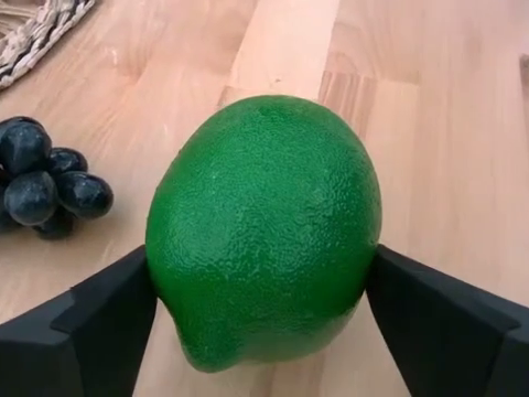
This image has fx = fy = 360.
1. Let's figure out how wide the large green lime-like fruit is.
0.061m
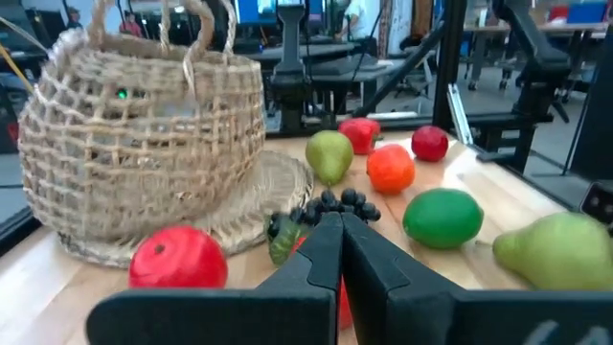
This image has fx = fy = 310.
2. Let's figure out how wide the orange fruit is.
0.063m
